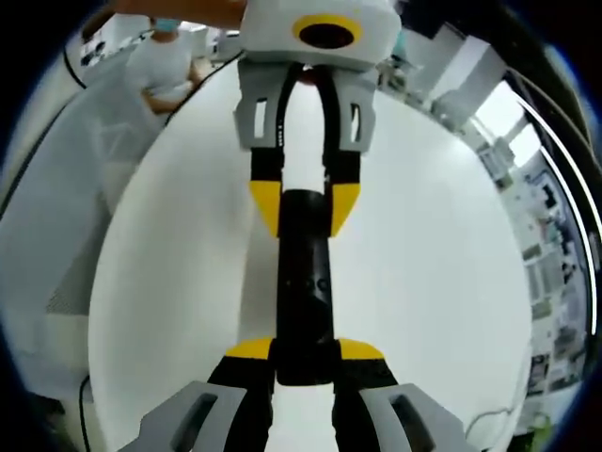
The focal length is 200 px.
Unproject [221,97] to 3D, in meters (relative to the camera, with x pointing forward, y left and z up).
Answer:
(0.309, 0.166, 0.295)

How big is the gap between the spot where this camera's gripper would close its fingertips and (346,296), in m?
0.086

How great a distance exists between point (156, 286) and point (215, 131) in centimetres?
24.3

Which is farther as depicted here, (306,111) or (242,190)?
(306,111)

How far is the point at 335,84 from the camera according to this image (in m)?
0.097

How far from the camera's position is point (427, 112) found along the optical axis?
1.479 metres

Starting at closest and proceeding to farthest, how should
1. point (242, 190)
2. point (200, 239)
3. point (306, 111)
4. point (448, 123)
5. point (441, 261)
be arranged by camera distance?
point (200, 239), point (242, 190), point (441, 261), point (306, 111), point (448, 123)

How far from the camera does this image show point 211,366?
0.471 ft

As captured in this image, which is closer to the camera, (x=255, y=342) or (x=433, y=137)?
(x=255, y=342)

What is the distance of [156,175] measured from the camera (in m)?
0.205

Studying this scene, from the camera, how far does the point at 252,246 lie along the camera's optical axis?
20.4cm

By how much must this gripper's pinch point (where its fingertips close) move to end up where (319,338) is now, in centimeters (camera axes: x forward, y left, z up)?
(-1.9, 0.1, -0.3)

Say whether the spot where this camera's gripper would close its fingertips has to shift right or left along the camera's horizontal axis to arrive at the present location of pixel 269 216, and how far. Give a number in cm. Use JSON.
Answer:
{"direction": "left", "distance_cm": 3.5}

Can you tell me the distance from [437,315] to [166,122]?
536mm

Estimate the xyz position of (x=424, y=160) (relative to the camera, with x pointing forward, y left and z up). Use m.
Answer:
(0.388, -0.296, 0.194)

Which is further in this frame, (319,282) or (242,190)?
(242,190)

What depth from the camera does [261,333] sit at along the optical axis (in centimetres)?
17.0

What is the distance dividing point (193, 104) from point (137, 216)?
10.28 inches

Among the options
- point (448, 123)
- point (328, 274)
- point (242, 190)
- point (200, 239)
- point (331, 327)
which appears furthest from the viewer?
point (448, 123)

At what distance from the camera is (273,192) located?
13.4 centimetres

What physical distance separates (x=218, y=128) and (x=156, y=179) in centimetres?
13.1

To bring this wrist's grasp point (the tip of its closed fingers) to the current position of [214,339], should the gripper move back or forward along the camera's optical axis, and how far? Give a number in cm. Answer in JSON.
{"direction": "forward", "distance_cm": 2.8}

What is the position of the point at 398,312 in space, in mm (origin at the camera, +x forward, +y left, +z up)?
(212, -117, -87)

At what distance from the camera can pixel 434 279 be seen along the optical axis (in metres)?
0.247

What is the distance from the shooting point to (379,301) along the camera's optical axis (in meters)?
0.212

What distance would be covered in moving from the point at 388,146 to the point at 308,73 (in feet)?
1.033

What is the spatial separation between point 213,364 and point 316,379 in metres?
0.107
